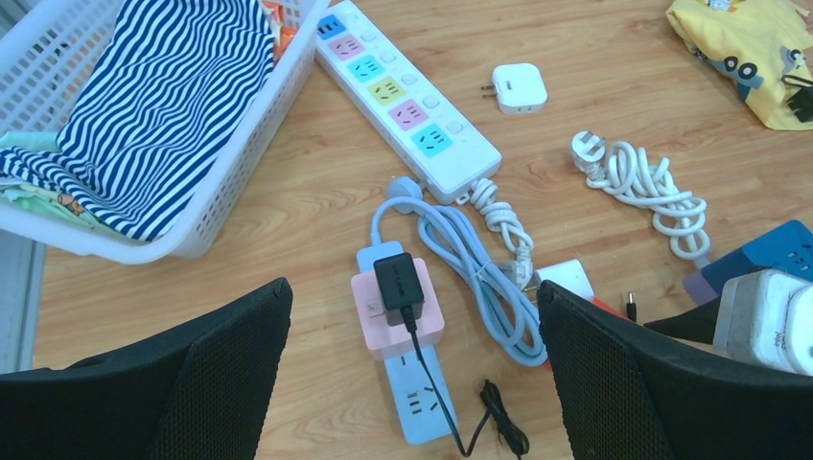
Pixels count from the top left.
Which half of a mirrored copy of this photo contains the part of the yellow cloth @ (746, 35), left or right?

left

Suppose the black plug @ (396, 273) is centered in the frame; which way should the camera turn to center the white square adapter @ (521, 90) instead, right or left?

right

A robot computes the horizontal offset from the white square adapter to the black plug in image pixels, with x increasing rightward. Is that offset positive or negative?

negative

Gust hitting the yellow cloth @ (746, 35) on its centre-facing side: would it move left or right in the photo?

right

